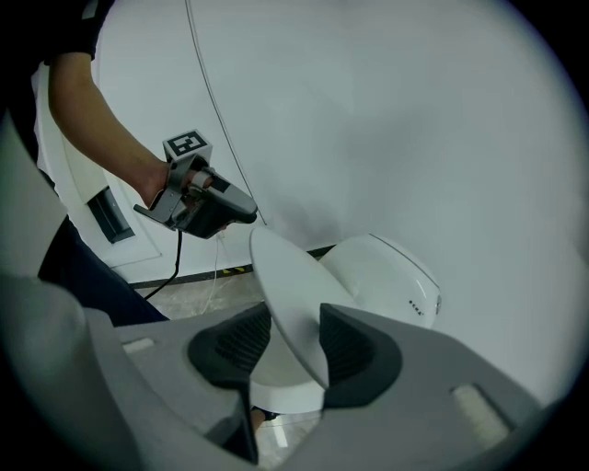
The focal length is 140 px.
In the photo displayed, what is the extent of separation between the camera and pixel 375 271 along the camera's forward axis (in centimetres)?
38.0

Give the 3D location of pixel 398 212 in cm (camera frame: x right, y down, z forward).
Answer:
(48.0, -10.6, 56.4)

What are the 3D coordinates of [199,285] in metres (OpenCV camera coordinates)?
(-0.795, 0.423, 0.982)

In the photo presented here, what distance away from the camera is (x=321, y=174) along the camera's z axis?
804 millimetres

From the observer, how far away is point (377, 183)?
0.651 m

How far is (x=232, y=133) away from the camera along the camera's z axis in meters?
0.562

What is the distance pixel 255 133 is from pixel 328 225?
2.558 ft

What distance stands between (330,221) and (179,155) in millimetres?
987

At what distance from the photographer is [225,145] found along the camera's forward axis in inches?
23.06

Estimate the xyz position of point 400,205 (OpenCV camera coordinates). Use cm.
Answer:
(48.0, -13.2, 54.1)

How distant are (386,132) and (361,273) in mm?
633

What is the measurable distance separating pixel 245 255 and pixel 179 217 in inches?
34.38

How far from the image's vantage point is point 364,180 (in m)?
0.741

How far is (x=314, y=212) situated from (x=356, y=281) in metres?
0.607

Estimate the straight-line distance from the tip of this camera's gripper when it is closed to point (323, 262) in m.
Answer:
0.436

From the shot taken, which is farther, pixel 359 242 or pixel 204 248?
pixel 204 248

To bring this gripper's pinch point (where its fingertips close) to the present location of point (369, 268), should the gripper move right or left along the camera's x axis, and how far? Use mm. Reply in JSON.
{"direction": "right", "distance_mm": 237}

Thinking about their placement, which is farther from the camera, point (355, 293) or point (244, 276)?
point (244, 276)

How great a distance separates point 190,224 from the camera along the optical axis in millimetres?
204

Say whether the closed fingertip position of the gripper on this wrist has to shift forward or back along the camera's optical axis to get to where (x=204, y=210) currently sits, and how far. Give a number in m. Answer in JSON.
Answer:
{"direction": "forward", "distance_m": 0.097}

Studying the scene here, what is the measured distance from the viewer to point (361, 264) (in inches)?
16.61

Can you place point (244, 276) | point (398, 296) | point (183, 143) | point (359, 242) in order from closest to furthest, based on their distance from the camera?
point (183, 143) → point (398, 296) → point (359, 242) → point (244, 276)

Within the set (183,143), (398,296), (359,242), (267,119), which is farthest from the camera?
(267,119)

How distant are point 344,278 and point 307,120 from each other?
77.0 cm

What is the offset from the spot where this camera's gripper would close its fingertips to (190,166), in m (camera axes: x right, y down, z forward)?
(-0.149, -0.155, 0.061)

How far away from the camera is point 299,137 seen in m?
0.652

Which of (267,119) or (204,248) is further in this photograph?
(204,248)
